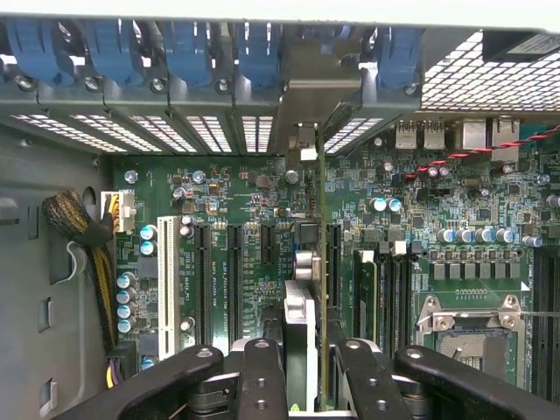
(1) So how far away from us is the spot at pixel <45, 254> in this picture in cm?
Solution: 15.5 centimetres
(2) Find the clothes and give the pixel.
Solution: not in the image
(3) From the camera, how far is the spot at pixel <270, 290> in cm?
Solution: 22.1 centimetres
